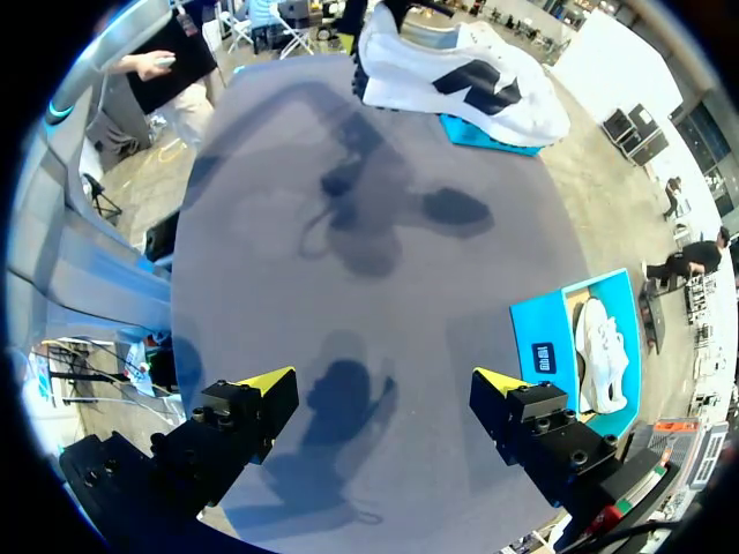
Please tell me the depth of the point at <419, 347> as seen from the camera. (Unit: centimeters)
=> 38.3 centimeters
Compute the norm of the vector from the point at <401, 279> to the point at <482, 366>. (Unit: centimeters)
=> 21.2 centimeters
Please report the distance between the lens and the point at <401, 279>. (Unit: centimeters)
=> 40.7 centimeters
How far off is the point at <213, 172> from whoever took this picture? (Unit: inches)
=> 15.9 inches
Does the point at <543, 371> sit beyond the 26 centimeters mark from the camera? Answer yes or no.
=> Yes
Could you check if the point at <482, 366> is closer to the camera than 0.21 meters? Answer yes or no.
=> No
